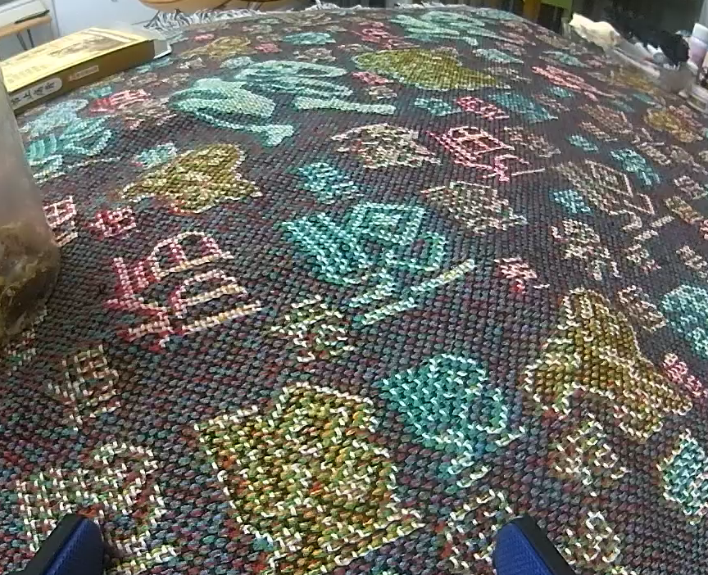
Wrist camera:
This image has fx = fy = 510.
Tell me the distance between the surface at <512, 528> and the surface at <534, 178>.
about 188 mm
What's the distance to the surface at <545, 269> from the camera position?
about 187 mm
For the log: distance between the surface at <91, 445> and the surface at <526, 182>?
about 218 mm
